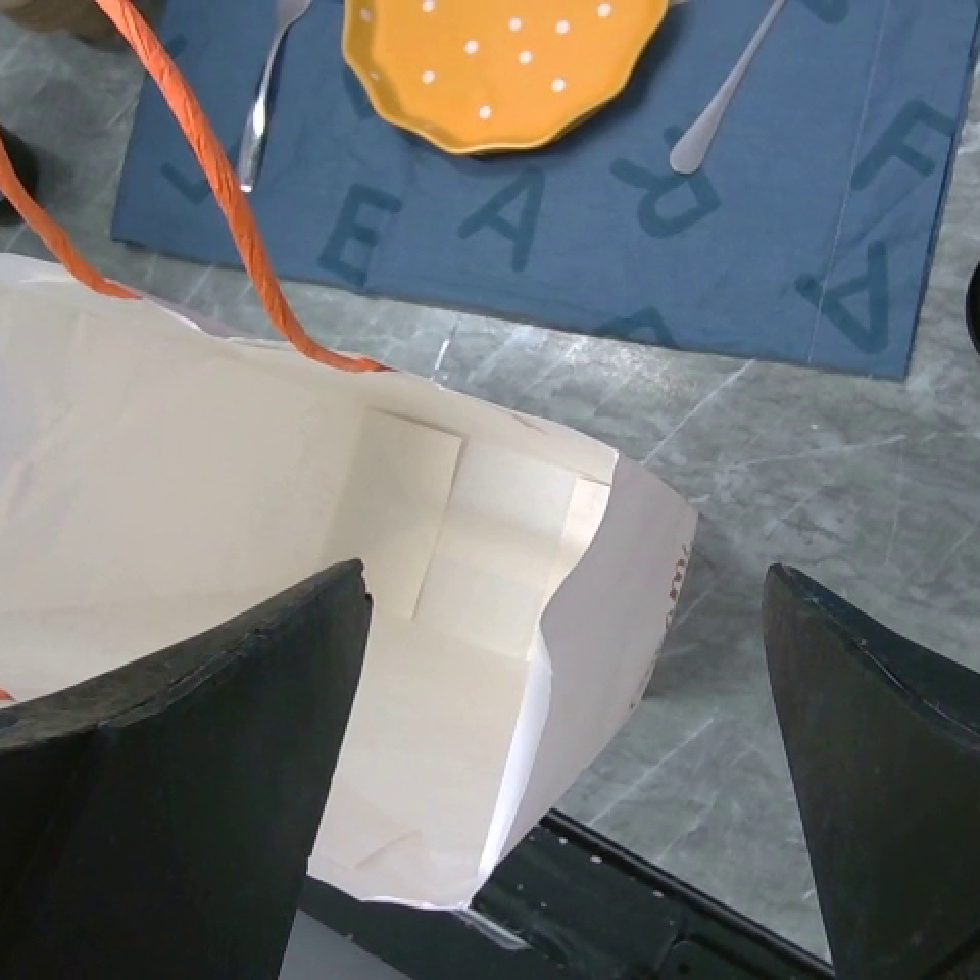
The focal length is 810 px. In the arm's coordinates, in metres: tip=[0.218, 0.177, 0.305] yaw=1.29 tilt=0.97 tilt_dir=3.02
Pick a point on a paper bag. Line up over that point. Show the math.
Paper bag: pixel (166, 531)
Where the gripper would land: (707, 560)
Offset right in the image ≈ -0.212 m
Offset up in the image ≈ 0.012 m
Image right, in the arm's axes = (cos(yaw), sin(yaw)) = (cos(1.29), sin(1.29)) = (0.277, 0.961)
Image up, in the arm's axes = (-sin(yaw), cos(yaw)) = (-0.961, 0.277)
Move = offset right × image right + offset up × image up = -0.212 × (0.277, 0.961) + 0.012 × (-0.961, 0.277) = (-0.070, -0.200) m
Target = tip + move = (0.218, 0.177) + (-0.070, -0.200) = (0.148, -0.023) m
Distance to move = √((-0.070)² + (-0.200)²) = 0.212 m
Lined up before moving (within 0.02 m)? 0.212 ≥ 0.02, so no
